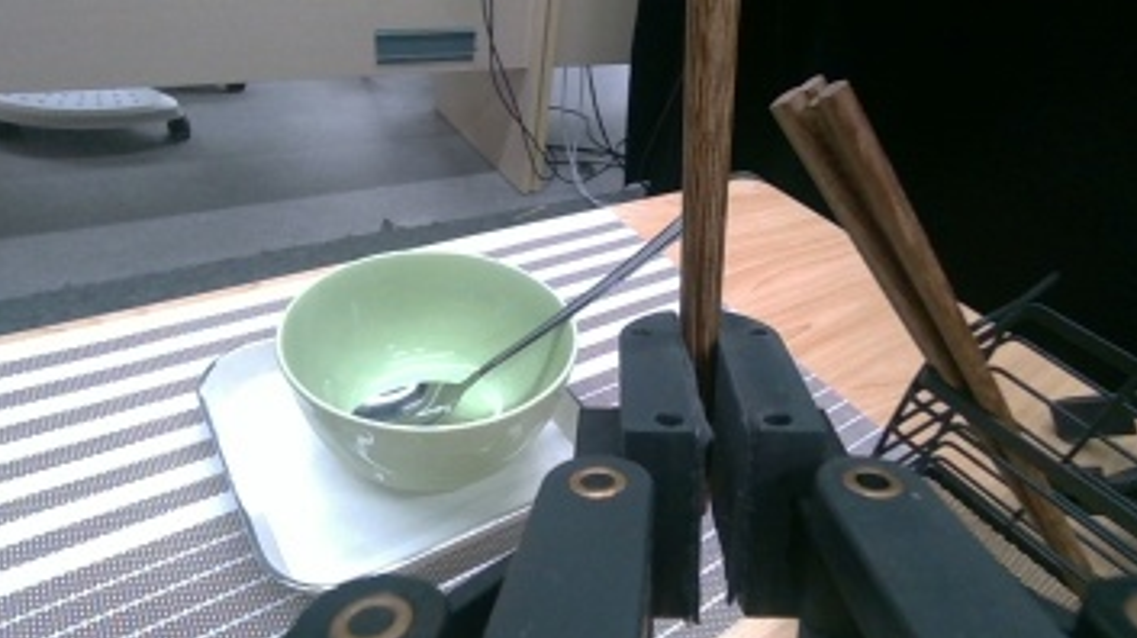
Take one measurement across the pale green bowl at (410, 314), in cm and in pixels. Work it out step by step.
Physical size ~ 12.0 cm
Edges: (314, 424), (553, 296)
Size in pixels = sqrt((553 - 314)**2 + (424 - 296)**2) = 271 px
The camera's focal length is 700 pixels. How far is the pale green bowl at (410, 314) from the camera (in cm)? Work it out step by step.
Depth = focal length * physical size / size in pixels = 700 * 12.0 / 271 = 31.0 cm
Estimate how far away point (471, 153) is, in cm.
188.1
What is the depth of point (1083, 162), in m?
0.898
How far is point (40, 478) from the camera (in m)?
0.283
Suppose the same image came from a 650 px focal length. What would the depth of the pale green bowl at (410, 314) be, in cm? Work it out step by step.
Depth = focal length * physical size / size in pixels = 650 * 12.0 / 271 = 28.8 cm
